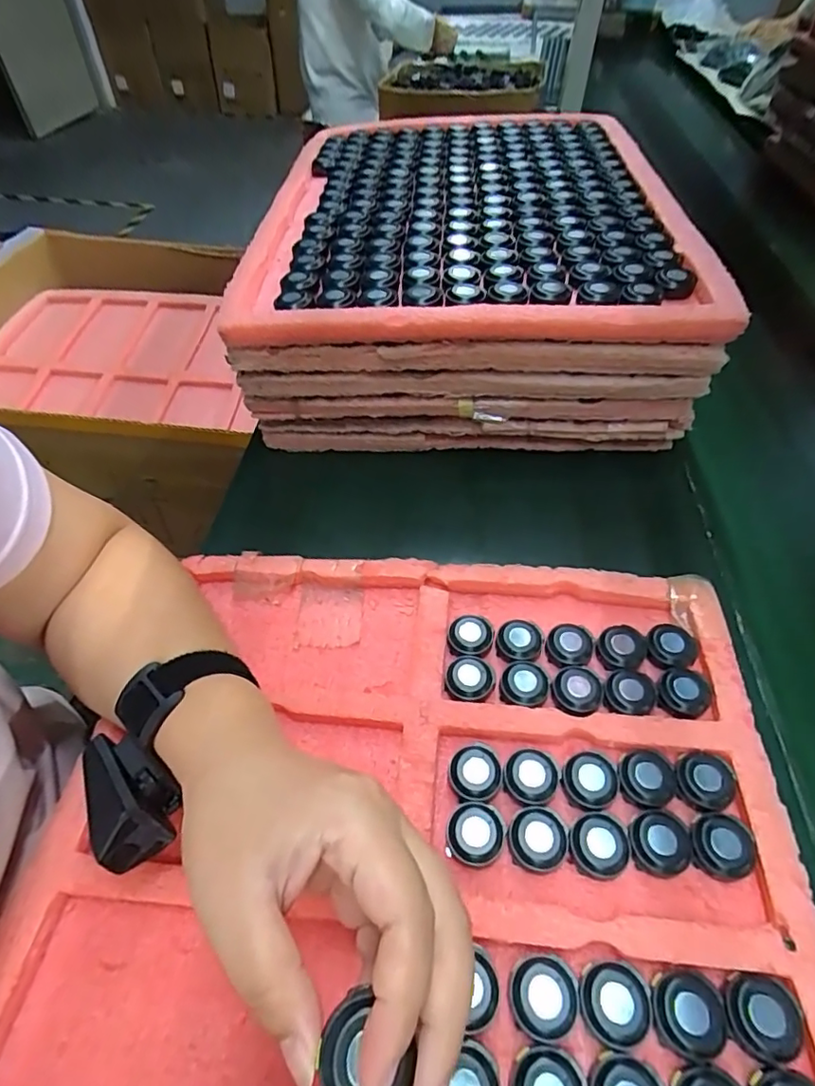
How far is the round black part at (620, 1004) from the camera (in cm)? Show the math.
Edge pixels: (615, 962), (616, 1047)
Actual size ≈ 3.7 cm
Size in pixels = sqrt((616 - 615)^2 + (1047 - 962)^2) = 85 px
Focal length ≈ 540 px
Distance = focal length * actual size / size in pixels = 540 * 3.7 / 85 = 23.5 cm
